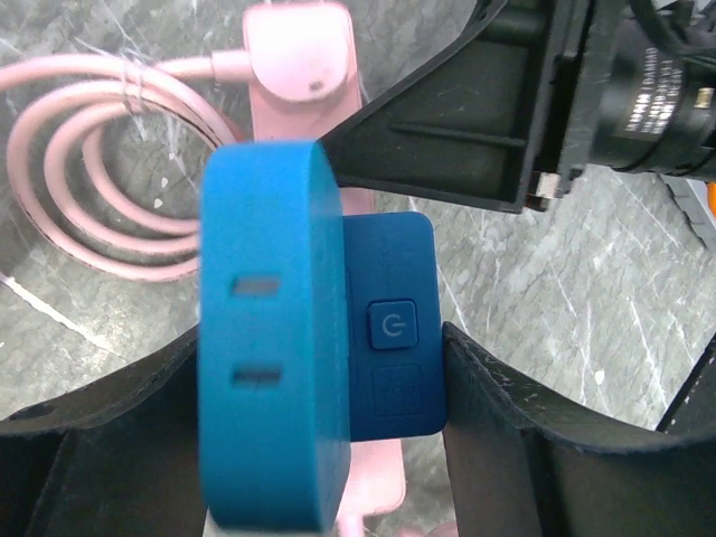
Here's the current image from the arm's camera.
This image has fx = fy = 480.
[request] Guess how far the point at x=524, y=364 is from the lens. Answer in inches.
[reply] approximately 12.4 inches
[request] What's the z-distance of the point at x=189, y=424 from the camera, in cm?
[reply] approximately 10.3 centimeters
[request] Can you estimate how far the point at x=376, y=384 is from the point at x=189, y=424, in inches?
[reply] approximately 1.7 inches
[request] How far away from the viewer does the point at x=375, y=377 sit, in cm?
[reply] approximately 12.0 centimeters
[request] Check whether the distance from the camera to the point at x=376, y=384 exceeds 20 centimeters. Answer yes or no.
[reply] no
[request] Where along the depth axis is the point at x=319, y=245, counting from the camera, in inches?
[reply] approximately 3.3 inches
